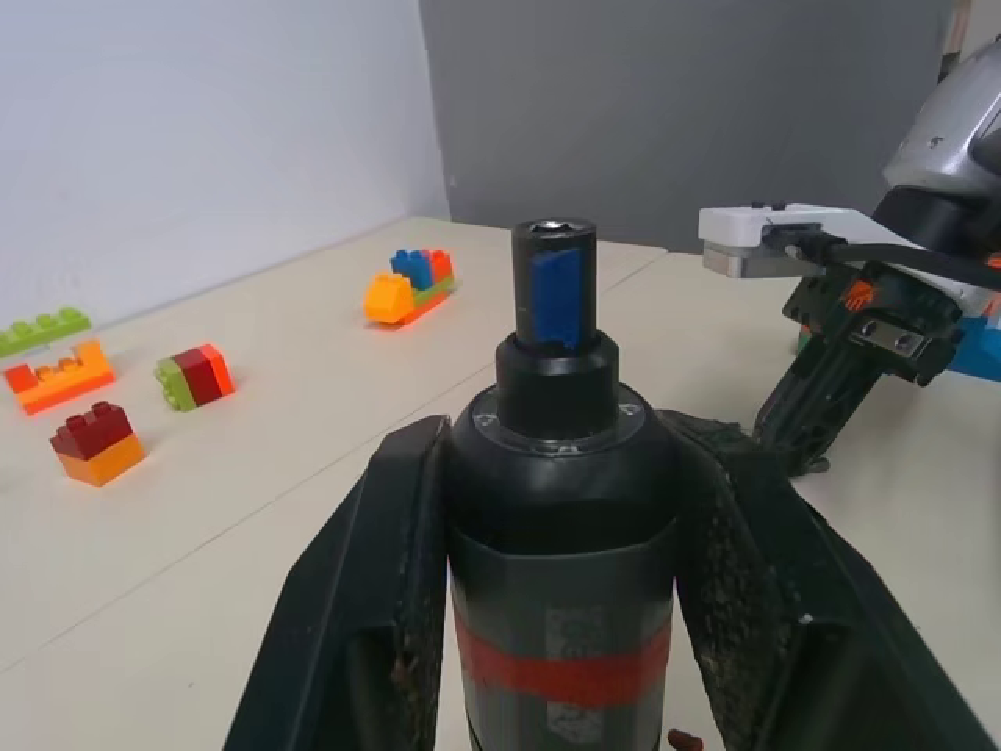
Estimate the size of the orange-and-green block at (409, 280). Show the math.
Actual size ≈ 6.1 cm
Endpoints: (409, 252), (409, 321)
Size in pixels = 321 - 252 = 69 px
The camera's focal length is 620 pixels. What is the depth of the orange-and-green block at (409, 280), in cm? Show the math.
Distance from the camera = focal length · actual size / size in pixels = 620 · 6.1 / 69 = 54.8 cm
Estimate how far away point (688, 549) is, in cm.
8.0
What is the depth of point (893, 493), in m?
0.269
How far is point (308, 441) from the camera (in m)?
0.372
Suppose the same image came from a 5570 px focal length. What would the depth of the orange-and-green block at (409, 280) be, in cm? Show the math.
Distance from the camera = focal length · actual size / size in pixels = 5570 · 6.1 / 69 = 492.4 cm
